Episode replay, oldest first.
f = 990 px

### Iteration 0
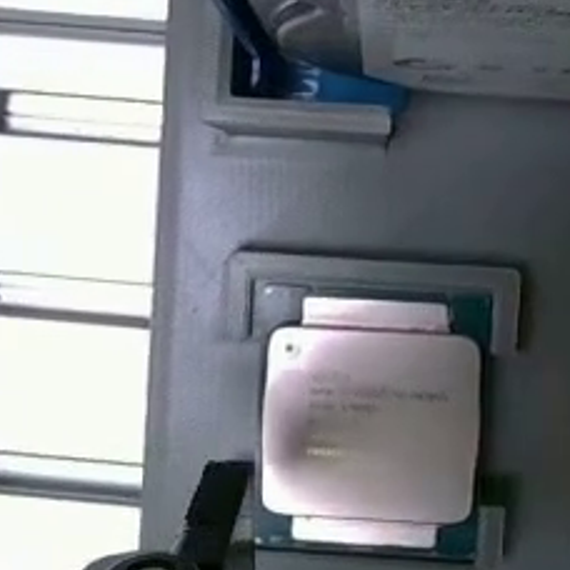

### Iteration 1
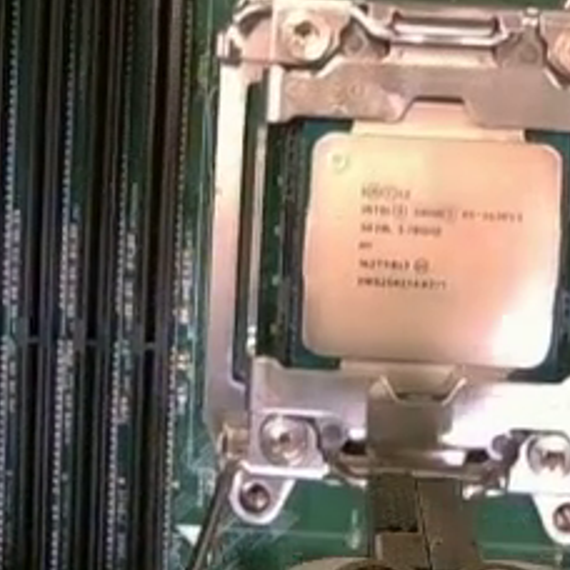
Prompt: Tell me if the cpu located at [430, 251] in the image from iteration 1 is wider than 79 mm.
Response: no

